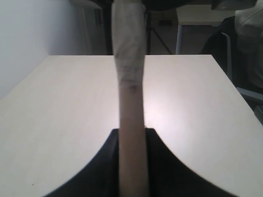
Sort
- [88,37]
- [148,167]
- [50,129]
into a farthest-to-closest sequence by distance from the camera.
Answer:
[88,37], [50,129], [148,167]

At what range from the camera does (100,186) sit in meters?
0.064

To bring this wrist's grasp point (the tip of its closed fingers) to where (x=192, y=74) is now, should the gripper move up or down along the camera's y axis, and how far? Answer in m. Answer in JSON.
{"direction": "up", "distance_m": 0.083}

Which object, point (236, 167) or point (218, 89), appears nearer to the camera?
point (236, 167)

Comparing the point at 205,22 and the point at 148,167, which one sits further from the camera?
the point at 205,22

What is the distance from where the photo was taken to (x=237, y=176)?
0.359 m

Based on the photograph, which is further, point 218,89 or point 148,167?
point 218,89

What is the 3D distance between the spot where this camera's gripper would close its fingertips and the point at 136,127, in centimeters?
3.4

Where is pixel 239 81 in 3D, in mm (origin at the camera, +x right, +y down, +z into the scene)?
(463, -32, 871)

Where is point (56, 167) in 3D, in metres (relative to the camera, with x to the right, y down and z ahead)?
(-0.141, 0.148, 0.385)

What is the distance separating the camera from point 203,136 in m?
0.445

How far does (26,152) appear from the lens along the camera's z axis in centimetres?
41.8

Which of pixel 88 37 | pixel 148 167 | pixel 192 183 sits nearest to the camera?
pixel 192 183

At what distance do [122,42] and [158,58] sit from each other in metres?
0.757

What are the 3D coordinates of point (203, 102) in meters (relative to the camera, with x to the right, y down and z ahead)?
(0.198, 0.037, 0.553)

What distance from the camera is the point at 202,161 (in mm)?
388

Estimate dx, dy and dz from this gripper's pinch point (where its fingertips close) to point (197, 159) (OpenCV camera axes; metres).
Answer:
(0.126, 0.104, 0.272)

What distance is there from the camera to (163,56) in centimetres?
85.2

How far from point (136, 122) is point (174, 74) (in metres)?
0.638

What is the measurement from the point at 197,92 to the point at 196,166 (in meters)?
0.266

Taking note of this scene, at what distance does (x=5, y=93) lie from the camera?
2.002 feet

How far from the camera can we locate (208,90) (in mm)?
609

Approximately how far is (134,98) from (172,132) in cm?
38.9

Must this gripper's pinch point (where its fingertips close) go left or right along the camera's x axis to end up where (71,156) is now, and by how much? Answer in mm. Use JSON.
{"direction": "left", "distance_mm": 120}

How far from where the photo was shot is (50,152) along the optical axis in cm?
41.6

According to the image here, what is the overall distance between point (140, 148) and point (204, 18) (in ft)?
5.425

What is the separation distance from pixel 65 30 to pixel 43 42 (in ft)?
0.810
